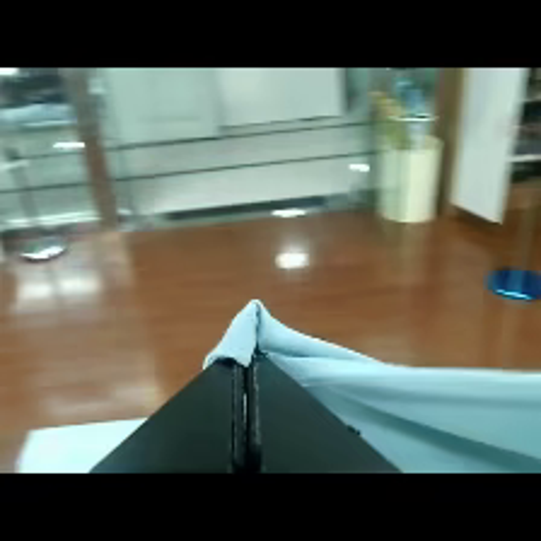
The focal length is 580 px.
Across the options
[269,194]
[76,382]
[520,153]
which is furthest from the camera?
[269,194]

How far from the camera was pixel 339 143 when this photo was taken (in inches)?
59.03

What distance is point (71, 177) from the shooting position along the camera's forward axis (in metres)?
1.49

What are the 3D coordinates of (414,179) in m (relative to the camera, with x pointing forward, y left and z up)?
(1.413, -0.395, 0.244)

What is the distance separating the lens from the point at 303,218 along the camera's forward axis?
1522mm

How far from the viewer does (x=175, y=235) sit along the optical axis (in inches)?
58.69

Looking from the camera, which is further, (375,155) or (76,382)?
(375,155)

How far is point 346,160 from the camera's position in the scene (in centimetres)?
151.7

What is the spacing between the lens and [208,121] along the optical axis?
144.2cm

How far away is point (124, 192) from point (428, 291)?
0.81 metres

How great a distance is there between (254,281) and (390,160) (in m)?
0.48

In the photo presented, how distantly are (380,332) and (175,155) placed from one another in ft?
2.37

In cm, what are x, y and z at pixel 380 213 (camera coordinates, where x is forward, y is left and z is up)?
(151.2, -33.4, 17.2)

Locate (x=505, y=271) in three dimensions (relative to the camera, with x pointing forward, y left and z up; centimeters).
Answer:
(123.8, -54.2, 1.7)

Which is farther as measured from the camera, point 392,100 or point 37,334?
point 392,100

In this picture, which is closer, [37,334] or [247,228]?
[37,334]

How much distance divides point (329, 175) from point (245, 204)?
0.24 meters

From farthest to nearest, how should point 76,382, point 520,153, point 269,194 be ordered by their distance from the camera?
1. point 269,194
2. point 520,153
3. point 76,382

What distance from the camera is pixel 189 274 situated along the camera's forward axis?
1320 mm

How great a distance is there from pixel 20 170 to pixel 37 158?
0.06m

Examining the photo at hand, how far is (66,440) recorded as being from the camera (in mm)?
905

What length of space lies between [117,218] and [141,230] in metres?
0.08

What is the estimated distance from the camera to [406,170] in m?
1.41
